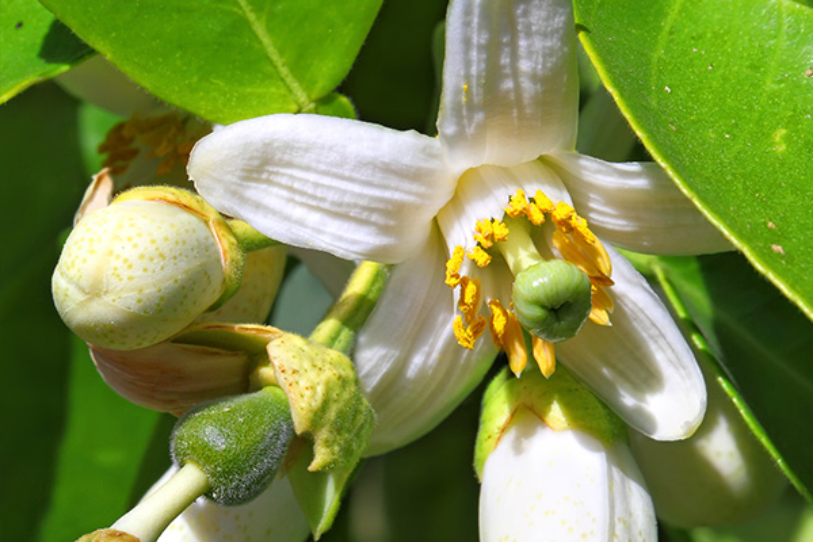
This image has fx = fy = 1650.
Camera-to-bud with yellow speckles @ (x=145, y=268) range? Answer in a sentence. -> Looking through the camera, the bud with yellow speckles @ (x=145, y=268) is about 5.3 inches away.
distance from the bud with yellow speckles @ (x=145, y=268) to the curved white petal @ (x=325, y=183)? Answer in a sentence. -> From the bud with yellow speckles @ (x=145, y=268) to the curved white petal @ (x=325, y=183) it is 0.7 inches.
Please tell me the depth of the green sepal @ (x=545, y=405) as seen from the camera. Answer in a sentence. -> The distance between the lens and the green sepal @ (x=545, y=405) is 6.0 inches.
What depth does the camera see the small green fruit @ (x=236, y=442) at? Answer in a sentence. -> In camera coordinates, the small green fruit @ (x=236, y=442) has a depth of 5.3 inches.
